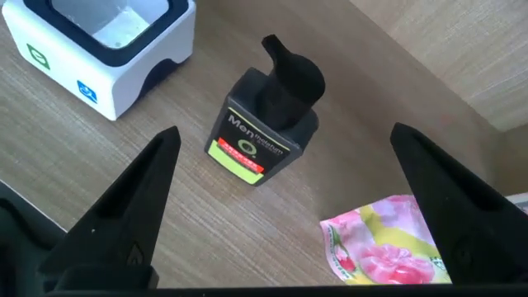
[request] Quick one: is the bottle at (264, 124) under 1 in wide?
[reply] no
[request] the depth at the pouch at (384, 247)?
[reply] 18.3 cm
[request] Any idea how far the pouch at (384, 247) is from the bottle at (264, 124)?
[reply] 11.8 cm
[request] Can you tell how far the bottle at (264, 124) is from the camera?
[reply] 17.0 cm
